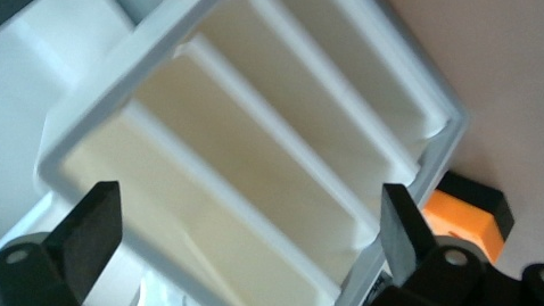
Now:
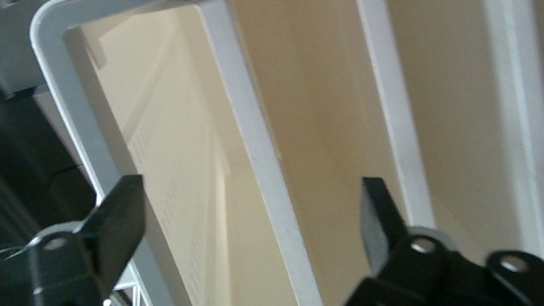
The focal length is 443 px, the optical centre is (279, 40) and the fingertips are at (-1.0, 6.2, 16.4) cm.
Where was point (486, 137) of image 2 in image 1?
[319, 94]
